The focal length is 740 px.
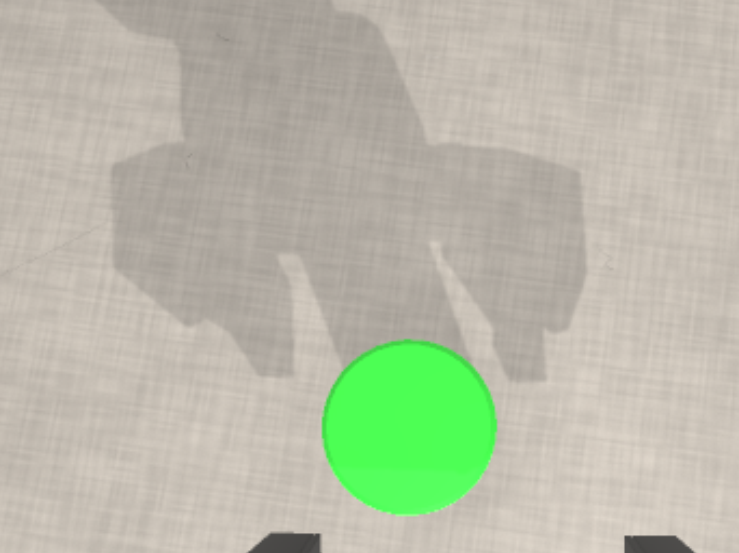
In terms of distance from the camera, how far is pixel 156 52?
27.8 centimetres

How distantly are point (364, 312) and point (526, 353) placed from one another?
0.06 meters

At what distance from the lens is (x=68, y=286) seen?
0.859 feet

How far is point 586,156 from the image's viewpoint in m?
0.24

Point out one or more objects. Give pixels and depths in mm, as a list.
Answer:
- cylinder [409,426]: 158 mm

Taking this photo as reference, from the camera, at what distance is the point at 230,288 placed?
9.96 inches

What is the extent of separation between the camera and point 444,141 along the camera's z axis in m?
0.25

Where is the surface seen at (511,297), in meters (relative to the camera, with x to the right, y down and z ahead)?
(0.046, 0.007, 0.237)

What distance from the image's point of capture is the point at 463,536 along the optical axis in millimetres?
221

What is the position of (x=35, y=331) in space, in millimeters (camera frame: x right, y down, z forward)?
(-109, 20, 260)

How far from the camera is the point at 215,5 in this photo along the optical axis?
27.9 cm

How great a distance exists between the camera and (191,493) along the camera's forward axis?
23.8cm
